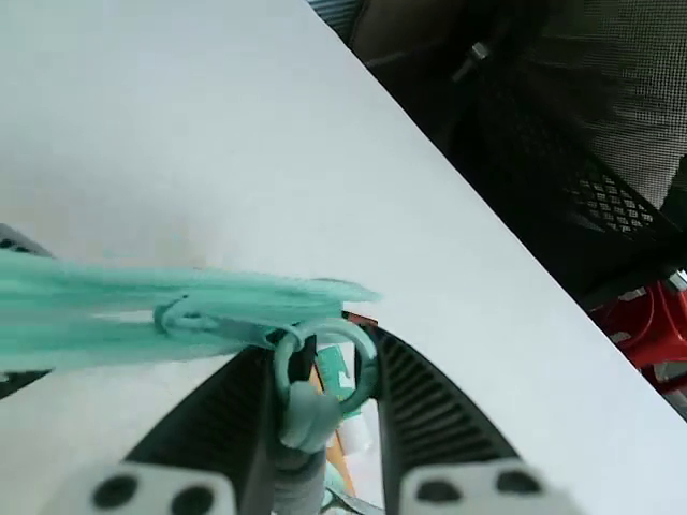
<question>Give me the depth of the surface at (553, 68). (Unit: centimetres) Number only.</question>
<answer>63</answer>
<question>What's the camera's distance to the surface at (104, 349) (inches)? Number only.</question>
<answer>4</answer>
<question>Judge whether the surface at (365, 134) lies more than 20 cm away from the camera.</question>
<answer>Yes</answer>
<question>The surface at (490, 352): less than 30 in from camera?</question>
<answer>Yes</answer>
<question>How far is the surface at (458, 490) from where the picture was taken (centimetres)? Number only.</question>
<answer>7</answer>
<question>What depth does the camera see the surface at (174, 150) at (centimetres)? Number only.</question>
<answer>36</answer>
